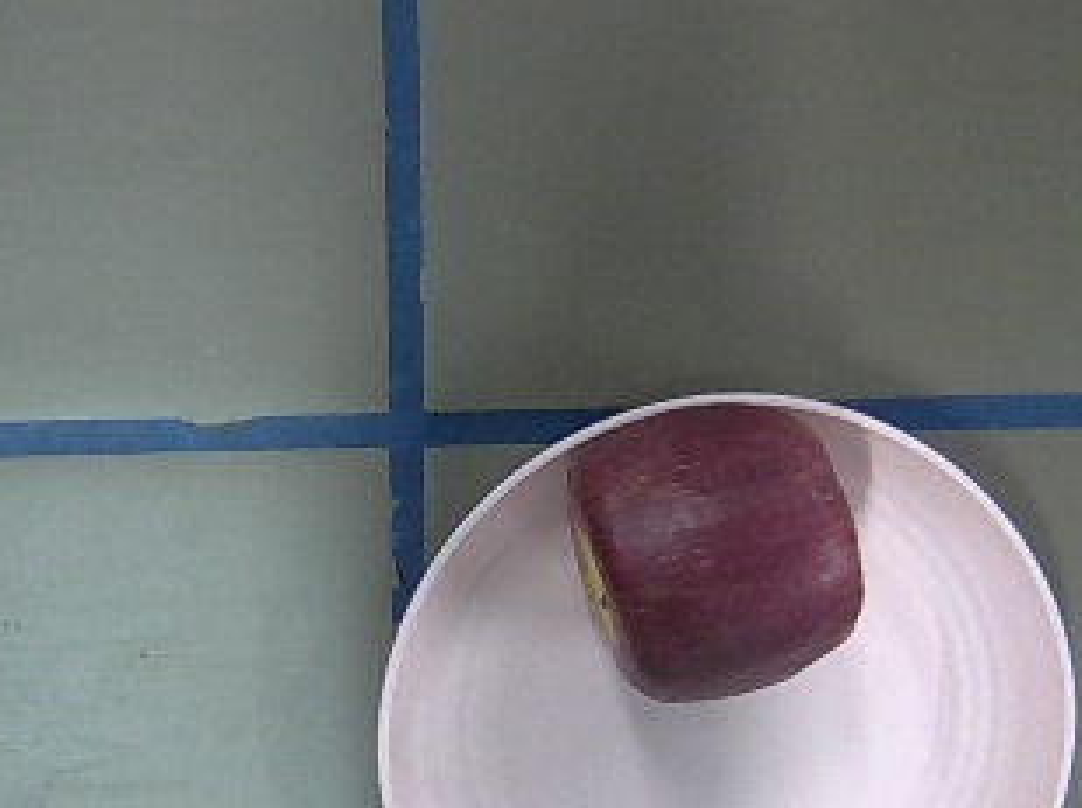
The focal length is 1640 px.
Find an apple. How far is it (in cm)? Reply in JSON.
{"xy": [709, 515], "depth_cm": 39.8}
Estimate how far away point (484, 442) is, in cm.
47.1
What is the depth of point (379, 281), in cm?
46.0
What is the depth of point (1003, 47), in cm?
45.1
